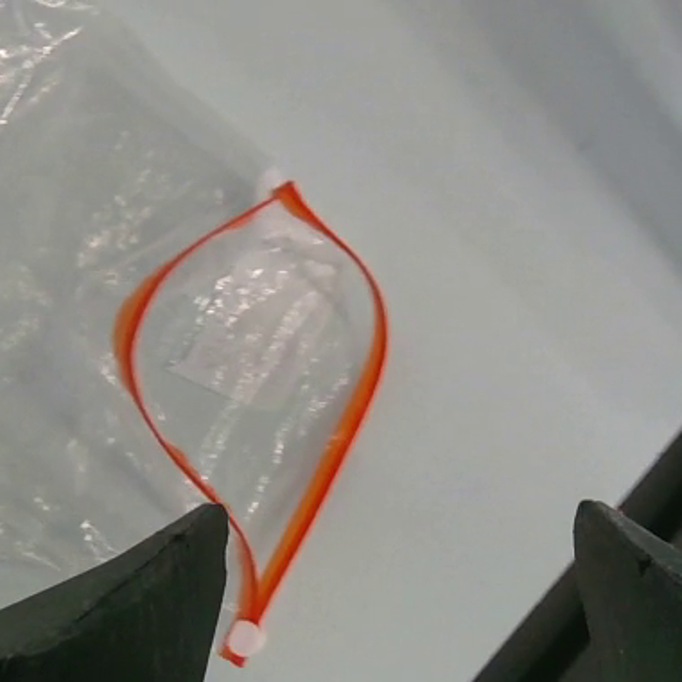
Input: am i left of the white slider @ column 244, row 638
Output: no
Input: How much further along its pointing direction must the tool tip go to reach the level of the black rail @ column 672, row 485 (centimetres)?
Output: 16.2 cm
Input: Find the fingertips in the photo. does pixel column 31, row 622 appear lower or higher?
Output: lower
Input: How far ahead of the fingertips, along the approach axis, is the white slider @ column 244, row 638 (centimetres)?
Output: 5.8 cm
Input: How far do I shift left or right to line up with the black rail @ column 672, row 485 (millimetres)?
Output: 166 mm to the right
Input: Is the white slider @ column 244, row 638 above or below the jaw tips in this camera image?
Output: below
